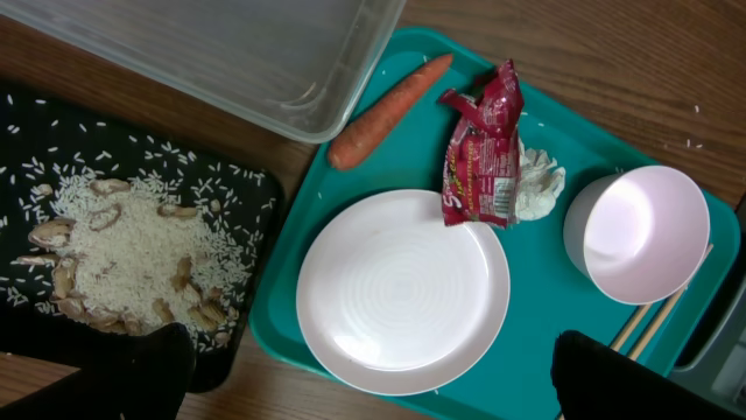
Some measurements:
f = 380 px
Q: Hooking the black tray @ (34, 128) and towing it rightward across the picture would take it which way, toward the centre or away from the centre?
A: toward the centre
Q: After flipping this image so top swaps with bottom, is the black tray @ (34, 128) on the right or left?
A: left
